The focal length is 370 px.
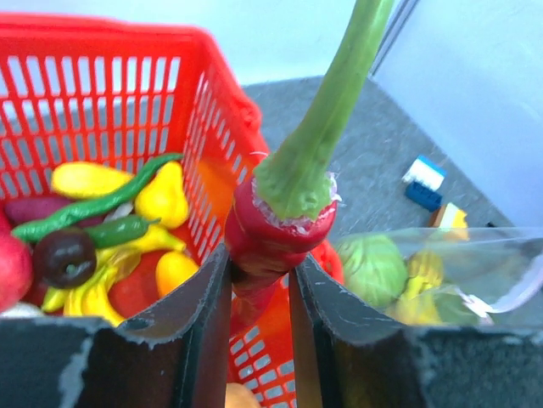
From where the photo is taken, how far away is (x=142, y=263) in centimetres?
46.2

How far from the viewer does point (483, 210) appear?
759mm

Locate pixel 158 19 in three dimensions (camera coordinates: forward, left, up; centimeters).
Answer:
(58.7, 18.3, 29.7)

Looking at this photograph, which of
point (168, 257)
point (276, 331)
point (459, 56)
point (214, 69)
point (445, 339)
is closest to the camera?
point (445, 339)

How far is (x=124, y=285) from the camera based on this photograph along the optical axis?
0.446 meters

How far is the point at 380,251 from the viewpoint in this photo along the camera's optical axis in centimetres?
43.3

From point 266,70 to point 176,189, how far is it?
1.450 ft

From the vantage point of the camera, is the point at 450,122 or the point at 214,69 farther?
the point at 450,122

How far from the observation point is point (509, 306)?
26.6 centimetres

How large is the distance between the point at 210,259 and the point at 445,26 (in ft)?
2.914

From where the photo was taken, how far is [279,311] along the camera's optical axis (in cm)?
31.2

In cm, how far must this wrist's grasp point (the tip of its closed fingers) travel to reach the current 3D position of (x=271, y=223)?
5.9

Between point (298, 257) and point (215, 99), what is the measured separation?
1.032ft

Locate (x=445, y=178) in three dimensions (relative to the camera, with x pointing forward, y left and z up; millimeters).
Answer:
(783, -368, 55)

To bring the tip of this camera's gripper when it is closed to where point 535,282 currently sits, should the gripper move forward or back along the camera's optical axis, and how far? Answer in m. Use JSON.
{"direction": "forward", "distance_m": 0.120}

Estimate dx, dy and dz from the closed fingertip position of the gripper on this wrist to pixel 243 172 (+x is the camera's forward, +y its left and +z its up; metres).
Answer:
(0.206, 0.023, 0.050)

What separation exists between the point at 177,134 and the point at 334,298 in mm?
432

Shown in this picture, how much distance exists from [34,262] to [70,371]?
0.395m

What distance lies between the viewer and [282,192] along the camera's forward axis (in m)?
0.088

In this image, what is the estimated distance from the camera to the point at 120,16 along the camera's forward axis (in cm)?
55.3

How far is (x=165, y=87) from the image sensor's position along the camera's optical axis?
0.429 m

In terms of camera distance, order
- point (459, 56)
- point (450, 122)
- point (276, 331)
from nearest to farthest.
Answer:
point (276, 331)
point (459, 56)
point (450, 122)

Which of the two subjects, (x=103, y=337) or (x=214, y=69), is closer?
(x=103, y=337)

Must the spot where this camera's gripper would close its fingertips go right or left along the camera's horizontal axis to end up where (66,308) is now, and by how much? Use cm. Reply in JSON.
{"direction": "left", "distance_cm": 20.8}

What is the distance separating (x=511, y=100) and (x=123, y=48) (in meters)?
0.731

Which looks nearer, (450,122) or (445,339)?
(445,339)

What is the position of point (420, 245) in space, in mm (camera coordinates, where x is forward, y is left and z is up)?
(438, -177, -49)
